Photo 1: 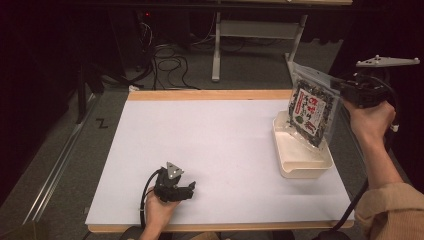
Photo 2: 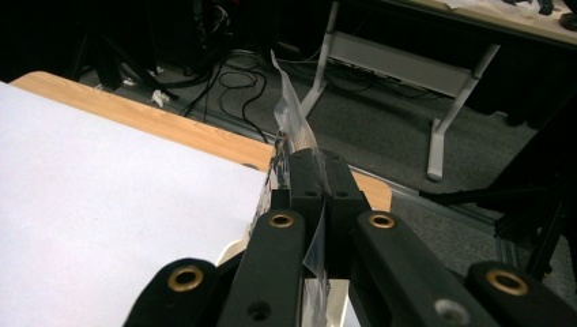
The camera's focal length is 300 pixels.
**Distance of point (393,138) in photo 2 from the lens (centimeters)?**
158 cm

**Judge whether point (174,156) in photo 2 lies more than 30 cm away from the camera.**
yes

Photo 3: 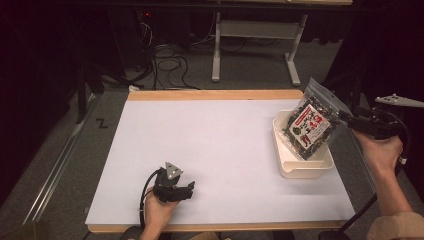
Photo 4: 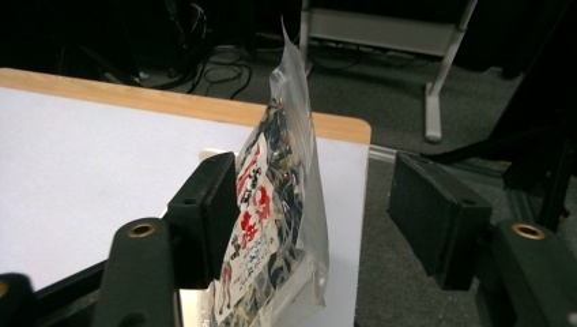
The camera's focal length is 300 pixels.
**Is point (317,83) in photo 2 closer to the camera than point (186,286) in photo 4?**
no

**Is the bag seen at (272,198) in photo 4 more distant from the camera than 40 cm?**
no

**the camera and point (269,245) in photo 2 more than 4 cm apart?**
yes

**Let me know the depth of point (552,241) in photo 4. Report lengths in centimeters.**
6 cm

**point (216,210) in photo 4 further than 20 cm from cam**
no

